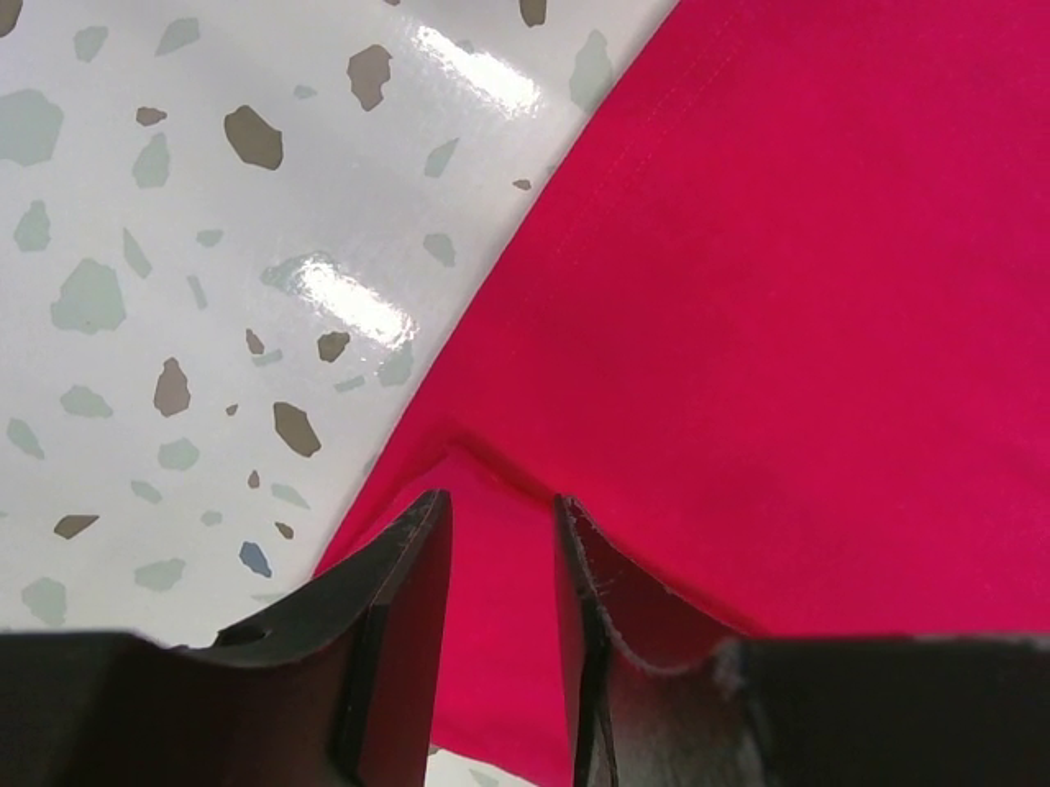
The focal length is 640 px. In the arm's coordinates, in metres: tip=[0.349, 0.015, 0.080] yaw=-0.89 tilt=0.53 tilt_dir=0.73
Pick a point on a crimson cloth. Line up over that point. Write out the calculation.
Crimson cloth: pixel (757, 335)
Going straight down, the gripper lands at: (513, 409)
Error right in the image ≈ 0.078 m
Error up in the image ≈ 0.026 m
Image right, in the arm's axes = (cos(yaw), sin(yaw)) = (cos(-0.89), sin(-0.89)) = (0.629, -0.777)
Image up, in the arm's axes = (-sin(yaw), cos(yaw)) = (0.777, 0.629)
Move = error right * image right + error up * image up = 0.078 * (0.629, -0.777) + 0.026 * (0.777, 0.629) = (0.069, -0.044) m
Target = tip + move = (0.349, 0.015) + (0.069, -0.044) = (0.418, -0.029) m
Distance to move = sqrt(0.069^2 + (-0.044)^2) = 0.082 m
Already lined up (within 0.02 m)? 0.082 >= 0.02, so no
